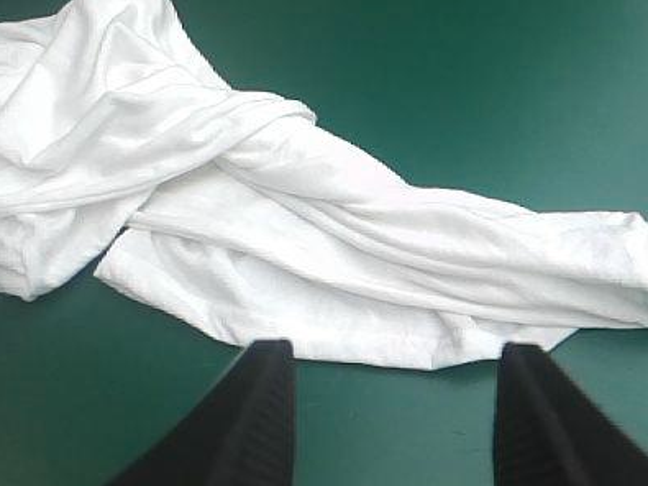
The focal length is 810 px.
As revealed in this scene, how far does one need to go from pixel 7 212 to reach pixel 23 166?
3.2cm

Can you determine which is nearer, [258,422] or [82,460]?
[258,422]

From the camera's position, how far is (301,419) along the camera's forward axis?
1.419 feet

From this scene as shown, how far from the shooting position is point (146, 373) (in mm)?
457

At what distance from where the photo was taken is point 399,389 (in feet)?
1.42

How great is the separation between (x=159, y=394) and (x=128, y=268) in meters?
0.08

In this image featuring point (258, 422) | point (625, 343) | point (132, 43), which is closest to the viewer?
point (258, 422)

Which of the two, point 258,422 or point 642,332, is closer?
point 258,422

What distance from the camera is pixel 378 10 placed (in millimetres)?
567

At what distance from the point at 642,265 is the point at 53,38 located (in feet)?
1.36

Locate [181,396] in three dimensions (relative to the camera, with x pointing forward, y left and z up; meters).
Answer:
(0.448, 0.075, -0.081)

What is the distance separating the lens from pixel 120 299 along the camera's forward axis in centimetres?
48.3

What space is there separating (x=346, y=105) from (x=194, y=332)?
0.18 meters

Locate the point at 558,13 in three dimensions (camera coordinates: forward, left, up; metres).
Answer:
(0.542, -0.162, 0.158)

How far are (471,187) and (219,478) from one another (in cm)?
41.8

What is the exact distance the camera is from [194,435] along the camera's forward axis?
9.2cm

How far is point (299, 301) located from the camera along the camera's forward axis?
0.46m

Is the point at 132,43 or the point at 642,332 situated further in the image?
the point at 132,43

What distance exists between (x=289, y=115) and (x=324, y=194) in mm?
60

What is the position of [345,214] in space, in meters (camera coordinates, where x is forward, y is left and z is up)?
(0.478, -0.013, 0.017)

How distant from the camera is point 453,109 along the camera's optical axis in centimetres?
51.5

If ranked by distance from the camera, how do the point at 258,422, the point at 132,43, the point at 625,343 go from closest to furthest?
1. the point at 258,422
2. the point at 625,343
3. the point at 132,43

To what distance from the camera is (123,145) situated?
0.52 metres
